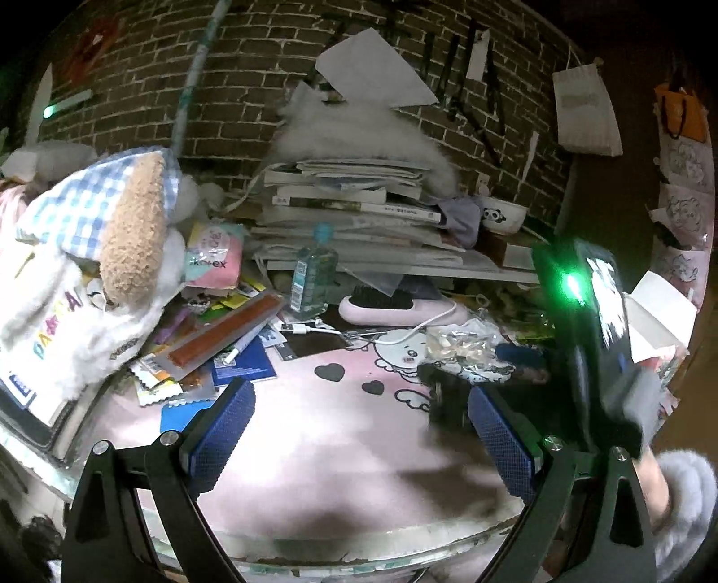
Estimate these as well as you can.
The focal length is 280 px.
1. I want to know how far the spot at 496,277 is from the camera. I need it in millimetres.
399
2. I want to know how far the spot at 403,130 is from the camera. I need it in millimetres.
457
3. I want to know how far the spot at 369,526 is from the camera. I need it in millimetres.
129
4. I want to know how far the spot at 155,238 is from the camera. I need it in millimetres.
135
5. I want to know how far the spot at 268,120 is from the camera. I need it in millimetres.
528
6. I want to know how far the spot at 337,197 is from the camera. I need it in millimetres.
388
